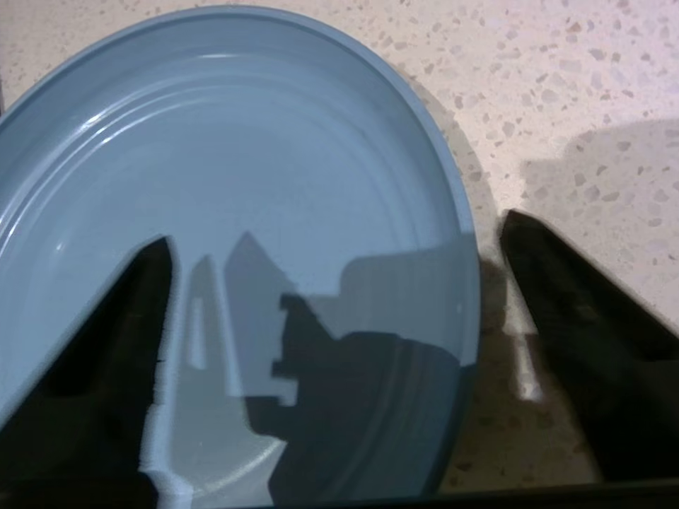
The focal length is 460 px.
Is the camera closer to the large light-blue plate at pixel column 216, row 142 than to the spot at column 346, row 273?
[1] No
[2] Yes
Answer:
[1]
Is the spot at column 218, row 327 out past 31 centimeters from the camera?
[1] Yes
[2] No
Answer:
[2]
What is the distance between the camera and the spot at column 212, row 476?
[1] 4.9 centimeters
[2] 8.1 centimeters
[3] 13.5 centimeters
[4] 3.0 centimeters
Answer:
[3]
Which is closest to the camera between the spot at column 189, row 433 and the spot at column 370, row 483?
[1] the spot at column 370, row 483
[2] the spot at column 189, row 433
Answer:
[1]
